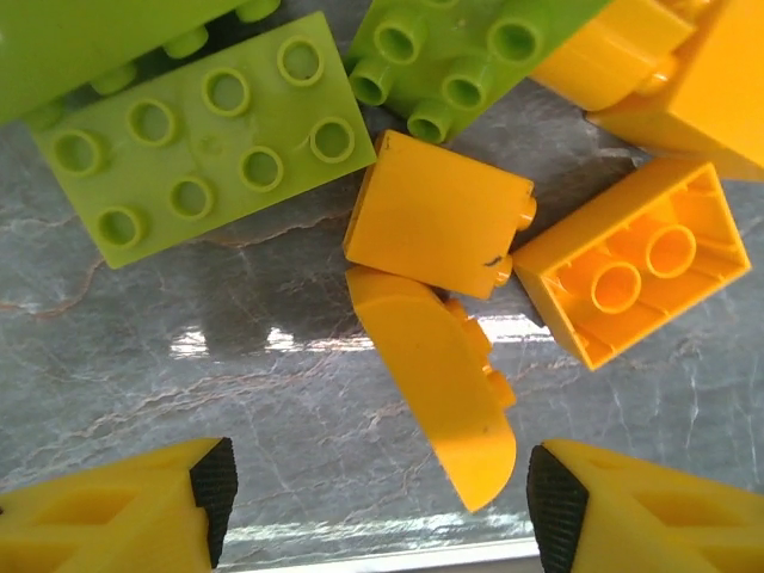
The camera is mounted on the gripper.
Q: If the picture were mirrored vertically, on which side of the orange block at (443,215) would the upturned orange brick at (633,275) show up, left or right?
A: right
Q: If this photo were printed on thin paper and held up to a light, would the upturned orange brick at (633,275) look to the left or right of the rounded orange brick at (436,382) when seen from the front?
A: right
